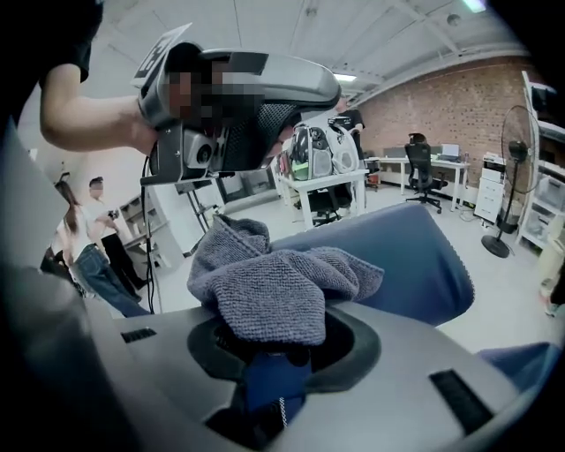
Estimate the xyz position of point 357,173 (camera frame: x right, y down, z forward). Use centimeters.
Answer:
(59.3, -44.9, 96.6)

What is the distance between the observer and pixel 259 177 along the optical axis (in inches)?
167.91

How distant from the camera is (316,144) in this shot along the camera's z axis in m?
0.863

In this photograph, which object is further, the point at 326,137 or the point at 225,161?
the point at 326,137

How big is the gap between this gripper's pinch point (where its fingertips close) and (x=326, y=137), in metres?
1.112

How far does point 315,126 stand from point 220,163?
109.2cm

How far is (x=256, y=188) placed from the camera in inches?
173.50

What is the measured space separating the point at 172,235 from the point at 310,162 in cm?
240.8

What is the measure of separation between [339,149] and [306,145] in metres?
0.257

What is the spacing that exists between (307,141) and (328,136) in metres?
0.188

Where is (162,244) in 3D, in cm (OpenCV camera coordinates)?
(-190.9, 24.2, 166.6)

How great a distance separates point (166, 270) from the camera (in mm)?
1779

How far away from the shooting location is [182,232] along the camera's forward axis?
7.022ft

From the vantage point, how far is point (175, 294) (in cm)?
131.5

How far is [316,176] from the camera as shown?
0.964 metres

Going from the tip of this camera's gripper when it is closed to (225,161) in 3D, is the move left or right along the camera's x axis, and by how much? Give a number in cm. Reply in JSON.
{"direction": "left", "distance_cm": 5.2}

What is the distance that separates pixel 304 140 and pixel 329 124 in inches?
11.42

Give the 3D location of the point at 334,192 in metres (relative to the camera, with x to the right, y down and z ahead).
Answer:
(0.492, -0.357, 1.270)

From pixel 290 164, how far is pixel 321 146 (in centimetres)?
28.2

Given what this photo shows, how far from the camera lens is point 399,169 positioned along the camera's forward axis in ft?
8.847

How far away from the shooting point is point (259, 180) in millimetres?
4315
